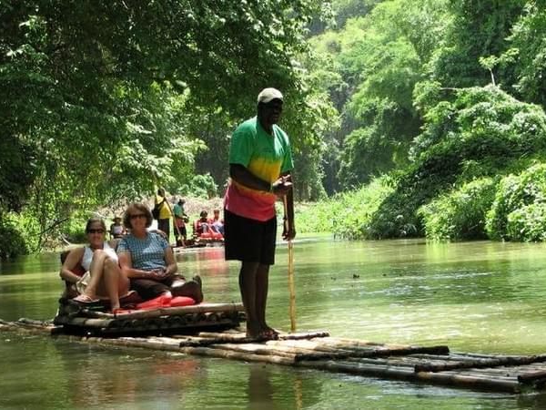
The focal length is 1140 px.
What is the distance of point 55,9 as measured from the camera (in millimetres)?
25158

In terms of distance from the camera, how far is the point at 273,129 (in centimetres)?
979

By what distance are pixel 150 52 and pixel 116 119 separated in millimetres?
1997

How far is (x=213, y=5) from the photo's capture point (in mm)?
25488

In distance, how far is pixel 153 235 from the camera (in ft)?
37.7

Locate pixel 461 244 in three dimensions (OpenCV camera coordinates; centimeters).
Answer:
(456, 96, 2765)

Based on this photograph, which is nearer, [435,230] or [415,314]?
[415,314]

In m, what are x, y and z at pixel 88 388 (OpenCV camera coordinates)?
(-1.23, 1.22, 7.61)

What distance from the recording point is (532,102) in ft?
146

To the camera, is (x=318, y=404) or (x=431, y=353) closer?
(x=318, y=404)

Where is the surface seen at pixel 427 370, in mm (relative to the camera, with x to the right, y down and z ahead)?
(969, 1038, 7193)

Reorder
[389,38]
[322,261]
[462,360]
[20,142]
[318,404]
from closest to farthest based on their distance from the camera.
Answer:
[318,404], [462,360], [322,261], [20,142], [389,38]

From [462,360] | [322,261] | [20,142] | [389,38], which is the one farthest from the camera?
[389,38]

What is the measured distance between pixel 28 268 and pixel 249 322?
2000 centimetres

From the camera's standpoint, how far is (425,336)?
9.71 metres

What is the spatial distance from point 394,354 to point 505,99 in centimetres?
3383

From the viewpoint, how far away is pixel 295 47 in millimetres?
28006

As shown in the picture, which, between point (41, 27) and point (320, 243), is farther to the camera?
point (320, 243)

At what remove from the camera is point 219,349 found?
9082 millimetres

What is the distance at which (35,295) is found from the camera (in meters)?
17.9

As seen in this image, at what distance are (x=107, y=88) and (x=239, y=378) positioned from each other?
2140 centimetres

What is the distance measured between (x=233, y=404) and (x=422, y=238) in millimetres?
27414

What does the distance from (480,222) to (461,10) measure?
22.8 m
